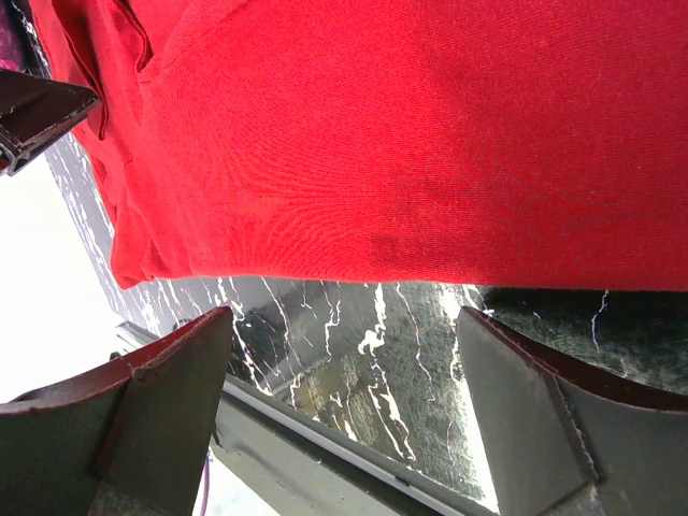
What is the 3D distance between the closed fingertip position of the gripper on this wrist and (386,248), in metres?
0.034

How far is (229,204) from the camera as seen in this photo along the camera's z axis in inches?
9.73

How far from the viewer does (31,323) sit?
2.231ft

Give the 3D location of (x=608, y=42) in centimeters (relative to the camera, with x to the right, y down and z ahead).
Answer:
(5.9, -5.0, 9.4)

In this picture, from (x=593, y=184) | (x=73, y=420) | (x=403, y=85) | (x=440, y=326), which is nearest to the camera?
(x=73, y=420)

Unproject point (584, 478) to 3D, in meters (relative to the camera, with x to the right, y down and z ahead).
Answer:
(0.040, 0.037, 0.071)

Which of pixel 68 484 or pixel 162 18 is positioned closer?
pixel 68 484

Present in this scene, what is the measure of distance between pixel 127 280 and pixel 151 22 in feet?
0.879

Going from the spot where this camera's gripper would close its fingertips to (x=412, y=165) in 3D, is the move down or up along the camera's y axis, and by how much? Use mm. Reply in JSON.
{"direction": "up", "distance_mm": 53}

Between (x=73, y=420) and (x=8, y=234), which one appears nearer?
(x=73, y=420)

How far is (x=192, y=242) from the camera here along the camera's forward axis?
0.306m

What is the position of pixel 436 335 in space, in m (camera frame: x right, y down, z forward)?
(0.036, 0.030, 0.173)

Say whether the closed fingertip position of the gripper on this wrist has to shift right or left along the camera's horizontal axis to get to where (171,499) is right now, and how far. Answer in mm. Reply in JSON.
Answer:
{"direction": "left", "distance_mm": 40}

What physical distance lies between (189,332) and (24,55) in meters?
0.566

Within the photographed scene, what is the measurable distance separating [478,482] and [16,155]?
344mm

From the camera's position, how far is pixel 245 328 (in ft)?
1.042

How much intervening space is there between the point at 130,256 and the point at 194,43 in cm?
26.0

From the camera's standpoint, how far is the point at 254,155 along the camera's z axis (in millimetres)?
211

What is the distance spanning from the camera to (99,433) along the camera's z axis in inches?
2.76

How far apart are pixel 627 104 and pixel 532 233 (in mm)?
40

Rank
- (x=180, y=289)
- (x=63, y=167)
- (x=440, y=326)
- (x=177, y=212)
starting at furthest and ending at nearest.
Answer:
(x=63, y=167), (x=180, y=289), (x=177, y=212), (x=440, y=326)

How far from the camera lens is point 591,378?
83 mm

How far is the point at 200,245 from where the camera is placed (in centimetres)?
29.6

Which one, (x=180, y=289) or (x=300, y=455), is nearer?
(x=300, y=455)

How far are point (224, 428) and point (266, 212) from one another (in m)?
0.330

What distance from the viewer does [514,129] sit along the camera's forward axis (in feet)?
0.381

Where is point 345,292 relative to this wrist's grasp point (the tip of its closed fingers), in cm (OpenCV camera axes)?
(0.0, -0.4, 6.0)
